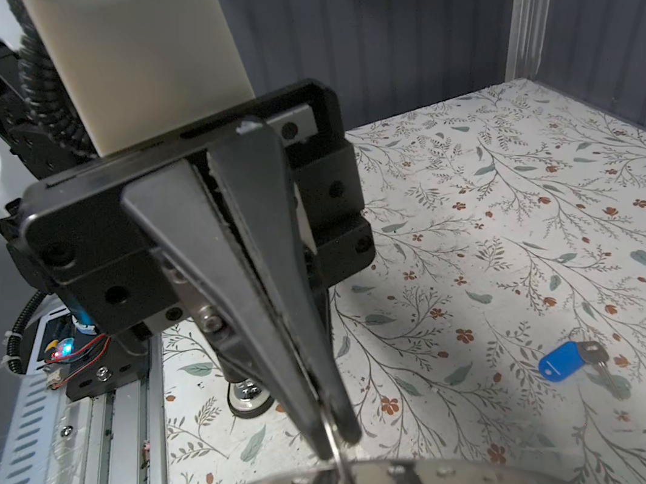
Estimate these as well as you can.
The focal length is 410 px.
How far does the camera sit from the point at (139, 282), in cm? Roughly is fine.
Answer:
Around 14 cm.
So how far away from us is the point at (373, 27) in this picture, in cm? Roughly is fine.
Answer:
Around 70 cm.
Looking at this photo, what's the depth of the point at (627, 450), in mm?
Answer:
Around 266 mm.
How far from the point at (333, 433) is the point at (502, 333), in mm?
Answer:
Around 325 mm.
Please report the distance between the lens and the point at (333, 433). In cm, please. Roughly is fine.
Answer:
Around 8 cm.
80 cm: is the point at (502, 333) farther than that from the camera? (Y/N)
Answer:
N.
